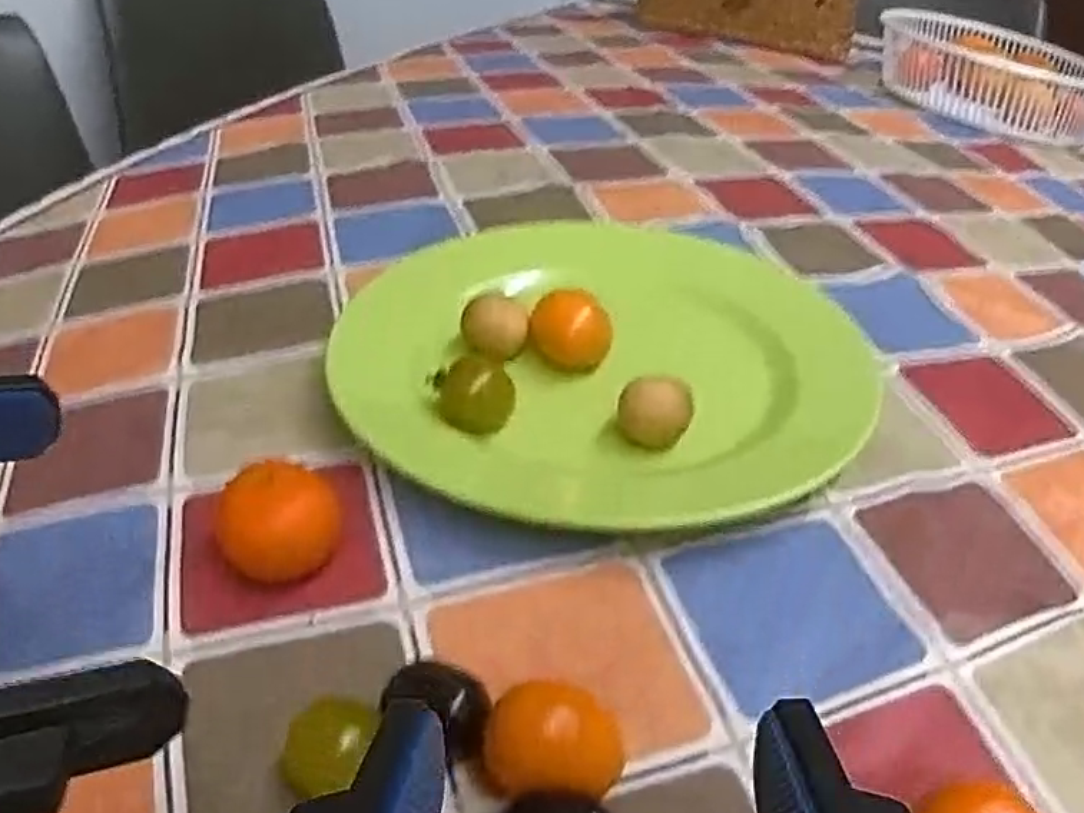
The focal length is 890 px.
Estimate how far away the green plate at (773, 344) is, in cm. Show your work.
Real span: about 21.8 cm
Opposite edges: (325, 349), (882, 407)
Span in the image = sqrt((882 - 325)^2 + (407 - 349)^2) = 560 px
Depth = focal length * real span / span in the image = 890 * 21.8 / 560 = 34.6 cm
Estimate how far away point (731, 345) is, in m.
0.381
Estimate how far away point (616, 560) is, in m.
0.284
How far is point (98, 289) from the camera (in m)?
0.412
